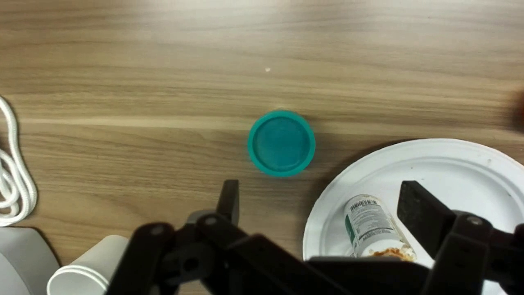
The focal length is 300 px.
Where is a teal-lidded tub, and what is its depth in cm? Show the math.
Pixel: (281, 143)
Edge pixels: (247, 143), (315, 143)
Size in the image = 315 - 247 = 68 px
Physical size ≈ 5.0 cm
Depth = focal length × physical size / size in the image = 300 × 5.0 / 68 = 22.1 cm
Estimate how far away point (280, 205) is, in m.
0.30
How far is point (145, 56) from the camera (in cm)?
26.9
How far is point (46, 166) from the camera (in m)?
0.31
